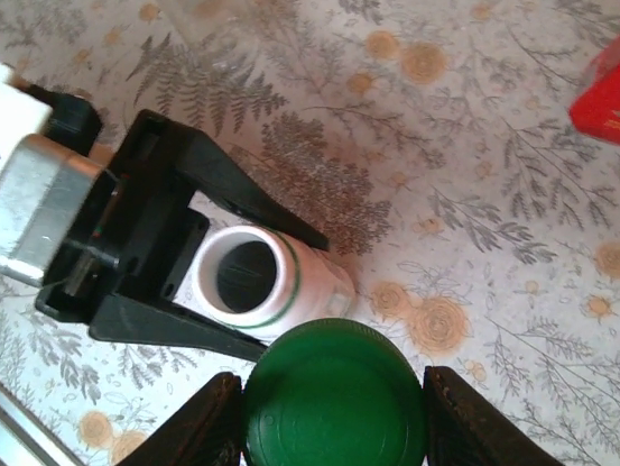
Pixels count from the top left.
Q1. I'm trying to tell which is farther from the camera, point [586, 212] or point [351, 330].
A1. point [586, 212]

Q2. How far off is point [518, 135] from whoever took this picture (cm)? Number only.
A2. 34.9

Q3. Give the depth of point [519, 177] relative to the camera. Use cm. Number only.
A3. 34.2

Q4. What depth would a depth sensor at the camera report for point [259, 115] (cm)? Number only.
A4. 38.9

Q5. For the log: distance between point [259, 115] and point [586, 212] (cm)? Number only.
A5. 27.9

Q6. Estimate how far from the lens point [358, 442] is. Use cm. Number only.
A6. 8.5

Q7. What distance is there between point [519, 177] and point [358, 442] (cm)? Number only.
A7. 31.3

